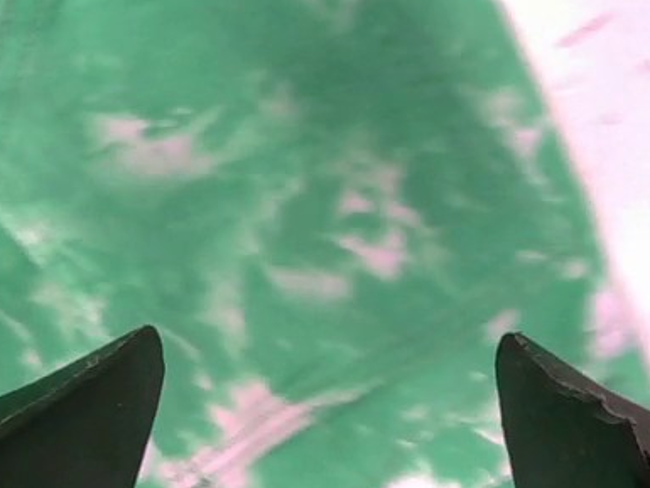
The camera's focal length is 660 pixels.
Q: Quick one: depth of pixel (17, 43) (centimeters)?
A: 19.7 centimeters
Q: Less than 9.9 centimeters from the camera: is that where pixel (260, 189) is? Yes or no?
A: no
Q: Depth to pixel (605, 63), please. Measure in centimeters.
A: 19.3 centimeters
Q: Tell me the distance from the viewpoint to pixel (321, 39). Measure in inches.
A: 7.6 inches
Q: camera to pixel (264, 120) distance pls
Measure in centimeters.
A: 20.4 centimeters
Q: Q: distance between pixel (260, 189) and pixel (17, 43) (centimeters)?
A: 8.2 centimeters
